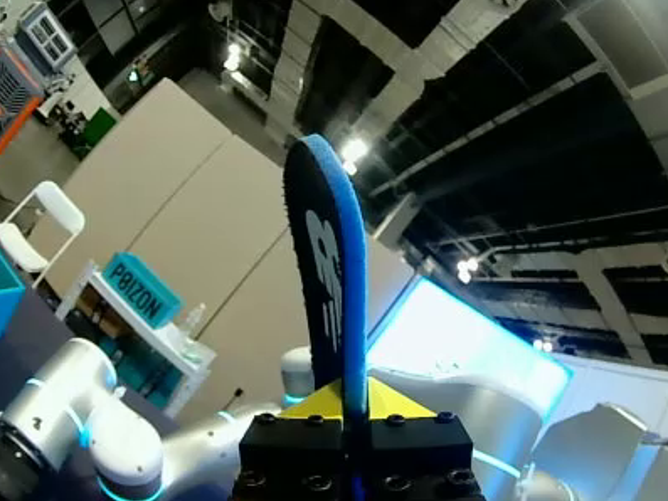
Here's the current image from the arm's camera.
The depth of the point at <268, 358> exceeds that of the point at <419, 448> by 1.93 m.
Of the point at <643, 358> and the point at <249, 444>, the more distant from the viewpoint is the point at <643, 358>.
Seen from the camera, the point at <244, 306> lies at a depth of 2.05 m.
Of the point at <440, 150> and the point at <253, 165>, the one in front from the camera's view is the point at <253, 165>.
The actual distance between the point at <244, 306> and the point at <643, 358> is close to 9.68 m.
